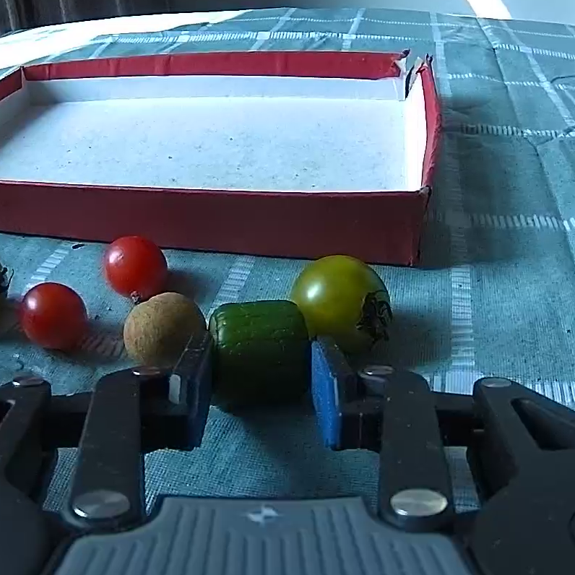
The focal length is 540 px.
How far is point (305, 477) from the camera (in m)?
0.14
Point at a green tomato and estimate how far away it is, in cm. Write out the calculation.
Pixel: (340, 297)
Endpoints: (320, 259), (367, 350)
Size in pixels = √((367 − 320)² + (350 − 259)²) = 102 px
Actual size ≈ 3.3 cm
Depth = focal length × actual size ÷ size in pixels = 540 × 3.3 ÷ 102 = 17.5 cm
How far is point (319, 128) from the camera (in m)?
0.34
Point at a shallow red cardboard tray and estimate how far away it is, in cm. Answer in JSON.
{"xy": [19, 193], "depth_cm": 23.6}
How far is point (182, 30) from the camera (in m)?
0.61
